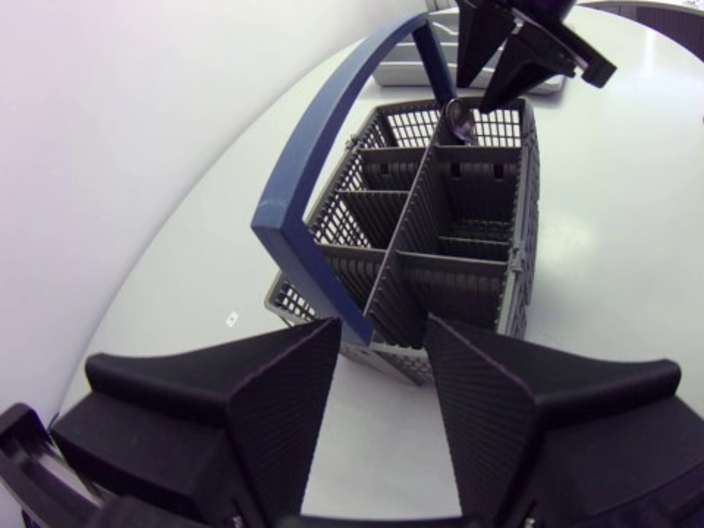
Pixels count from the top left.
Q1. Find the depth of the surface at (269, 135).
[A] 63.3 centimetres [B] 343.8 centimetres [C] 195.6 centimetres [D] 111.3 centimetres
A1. [A] 63.3 centimetres

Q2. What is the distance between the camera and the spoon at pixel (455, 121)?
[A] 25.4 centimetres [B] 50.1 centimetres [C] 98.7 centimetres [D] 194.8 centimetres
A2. [A] 25.4 centimetres

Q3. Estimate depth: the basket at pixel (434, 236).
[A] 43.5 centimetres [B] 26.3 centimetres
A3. [B] 26.3 centimetres

